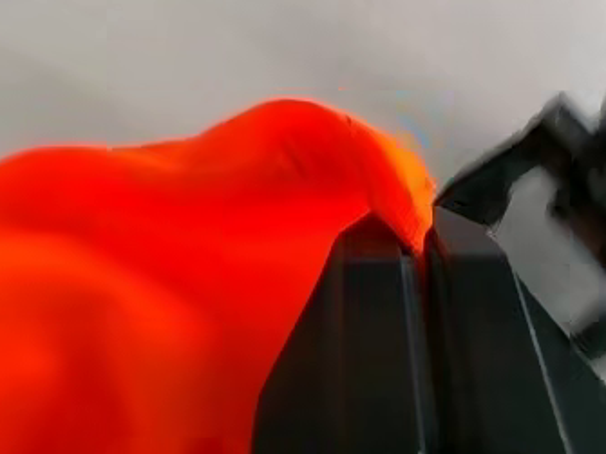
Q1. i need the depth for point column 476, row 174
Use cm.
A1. Somewhere near 23.4 cm.

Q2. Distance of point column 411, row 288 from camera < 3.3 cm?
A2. no

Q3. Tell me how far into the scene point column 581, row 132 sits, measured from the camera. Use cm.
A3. I'd say 21.9 cm.

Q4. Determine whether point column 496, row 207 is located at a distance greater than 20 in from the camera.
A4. no

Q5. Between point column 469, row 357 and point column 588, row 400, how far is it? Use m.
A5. Just about 0.011 m.

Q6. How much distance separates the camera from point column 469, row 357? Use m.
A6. Its depth is about 0.064 m.

